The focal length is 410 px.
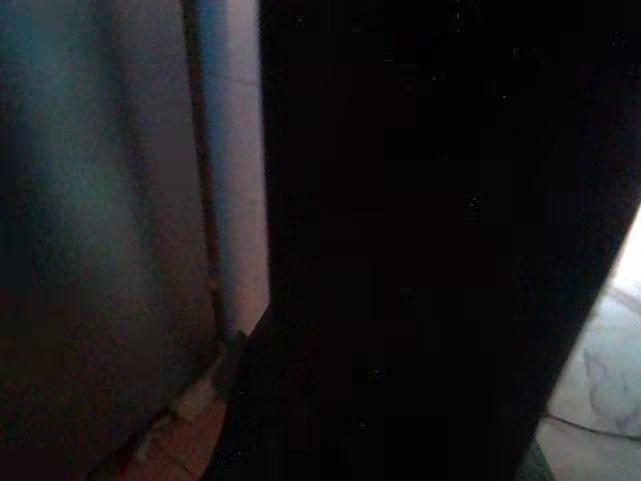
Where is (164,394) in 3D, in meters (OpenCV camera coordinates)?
(-0.332, 0.331, 0.861)

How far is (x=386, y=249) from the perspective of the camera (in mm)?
51

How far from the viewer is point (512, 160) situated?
47 millimetres

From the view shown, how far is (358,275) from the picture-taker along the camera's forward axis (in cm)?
5.2

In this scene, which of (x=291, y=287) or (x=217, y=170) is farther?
(x=217, y=170)

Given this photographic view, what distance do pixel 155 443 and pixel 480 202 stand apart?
1.001 m

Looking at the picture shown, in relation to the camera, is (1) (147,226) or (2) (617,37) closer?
(2) (617,37)

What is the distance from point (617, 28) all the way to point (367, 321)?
4.4 centimetres

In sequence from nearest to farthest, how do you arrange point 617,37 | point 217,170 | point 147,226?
point 617,37 < point 147,226 < point 217,170

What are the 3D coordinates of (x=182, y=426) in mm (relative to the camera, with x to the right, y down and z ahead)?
(-308, 418, 902)

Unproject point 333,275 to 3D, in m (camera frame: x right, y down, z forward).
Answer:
(0.002, 0.005, 0.053)

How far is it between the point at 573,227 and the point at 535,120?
1.4 cm

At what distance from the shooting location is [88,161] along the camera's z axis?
0.565m

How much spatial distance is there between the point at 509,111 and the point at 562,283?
2.3 cm

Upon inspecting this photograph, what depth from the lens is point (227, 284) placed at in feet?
3.134

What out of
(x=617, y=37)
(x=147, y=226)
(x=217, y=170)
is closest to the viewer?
(x=617, y=37)

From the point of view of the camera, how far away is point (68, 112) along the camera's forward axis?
524 mm

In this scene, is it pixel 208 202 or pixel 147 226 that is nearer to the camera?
pixel 147 226

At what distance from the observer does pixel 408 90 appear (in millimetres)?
47

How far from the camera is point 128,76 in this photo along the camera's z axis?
57.8 centimetres

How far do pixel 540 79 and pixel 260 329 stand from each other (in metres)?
0.054

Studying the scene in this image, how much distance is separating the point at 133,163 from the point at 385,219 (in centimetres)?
66.2

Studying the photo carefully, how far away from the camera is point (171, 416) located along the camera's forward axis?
0.909 meters
